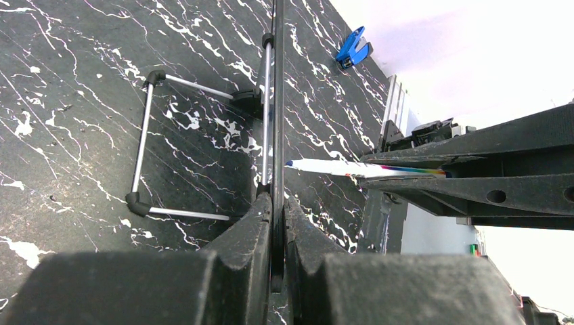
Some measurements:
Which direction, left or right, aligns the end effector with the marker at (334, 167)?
Right, as far as I can tell.

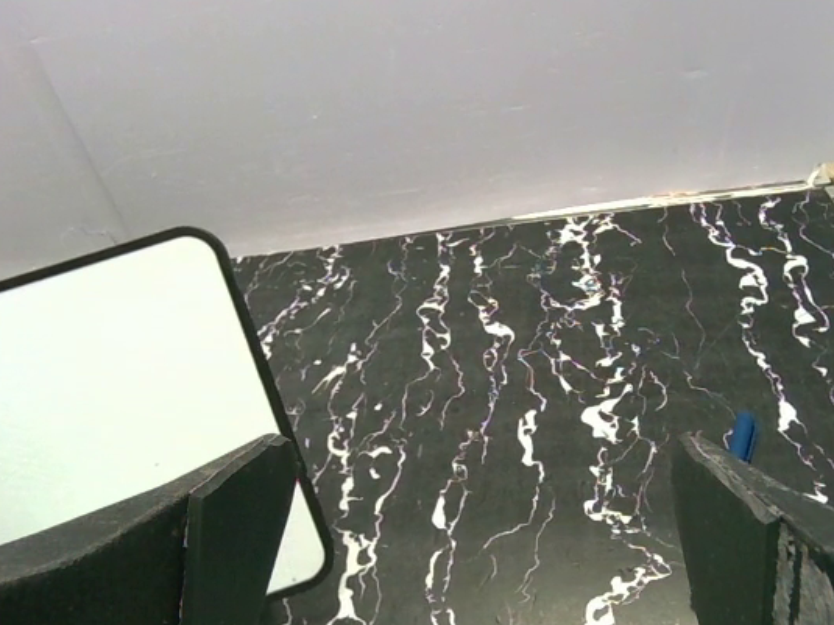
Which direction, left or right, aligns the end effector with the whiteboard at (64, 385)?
Left, as far as I can tell.

